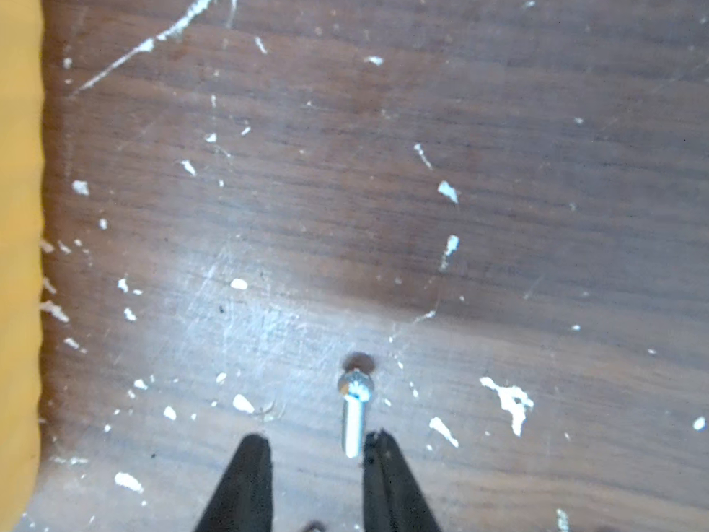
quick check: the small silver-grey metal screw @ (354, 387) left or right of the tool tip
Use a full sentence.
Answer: Horizontally, the small silver-grey metal screw @ (354, 387) is offset from the gripper to the right.
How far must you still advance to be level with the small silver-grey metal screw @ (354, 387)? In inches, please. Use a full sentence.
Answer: The gripper's remaining advance to be level with the small silver-grey metal screw @ (354, 387) is 1.3 inches.
